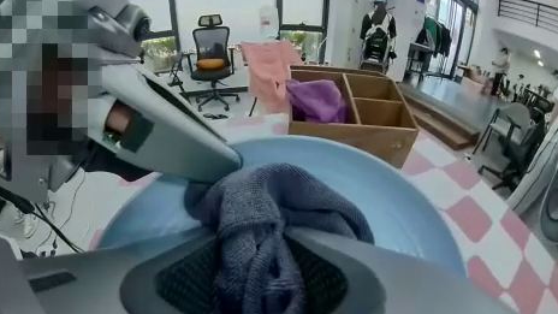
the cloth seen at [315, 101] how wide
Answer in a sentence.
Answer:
The width of the cloth seen at [315, 101] is 54 millimeters.
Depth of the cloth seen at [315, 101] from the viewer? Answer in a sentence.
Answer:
The distance between the lens and the cloth seen at [315, 101] is 226 millimeters.
